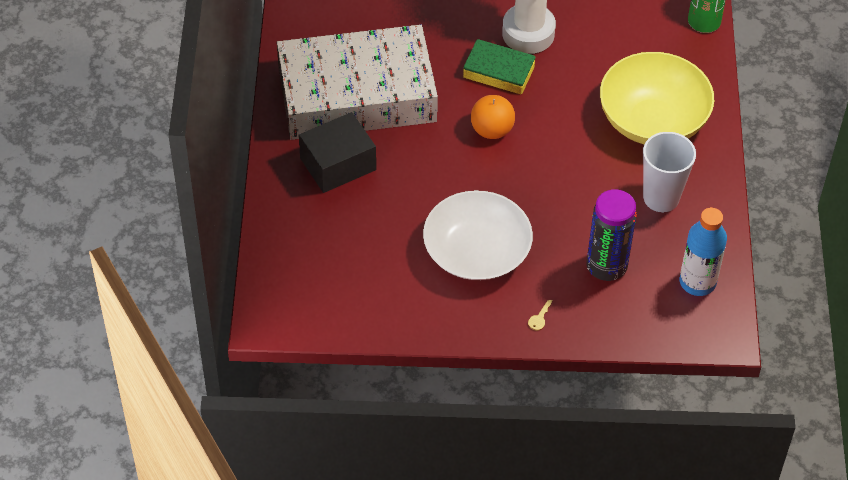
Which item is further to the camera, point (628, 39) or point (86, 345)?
point (86, 345)

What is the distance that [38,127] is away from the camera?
383.5cm

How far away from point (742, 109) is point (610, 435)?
143.2cm

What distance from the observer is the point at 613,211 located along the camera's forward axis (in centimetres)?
276.0

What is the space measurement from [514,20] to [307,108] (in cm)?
37.6

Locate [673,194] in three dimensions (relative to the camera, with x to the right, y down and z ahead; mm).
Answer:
(365, -66, 2905)

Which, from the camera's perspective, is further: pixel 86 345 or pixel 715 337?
pixel 86 345

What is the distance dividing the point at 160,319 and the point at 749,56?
129.1 centimetres

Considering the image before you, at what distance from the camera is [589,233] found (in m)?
2.922

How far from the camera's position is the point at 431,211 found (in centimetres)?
289.7

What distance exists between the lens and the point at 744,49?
3972 mm

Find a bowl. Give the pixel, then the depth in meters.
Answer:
(656, 96), 3.070 meters

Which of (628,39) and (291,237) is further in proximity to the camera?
(628,39)

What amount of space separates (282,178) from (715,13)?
73.1 cm

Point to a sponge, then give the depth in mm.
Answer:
[499,66], 3074 mm

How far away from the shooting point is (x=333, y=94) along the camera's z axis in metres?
2.991

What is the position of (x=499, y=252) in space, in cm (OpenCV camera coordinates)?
(11.0, 1.8, 289.5)

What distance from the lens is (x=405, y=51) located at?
3042 mm

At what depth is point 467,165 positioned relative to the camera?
2.993 meters
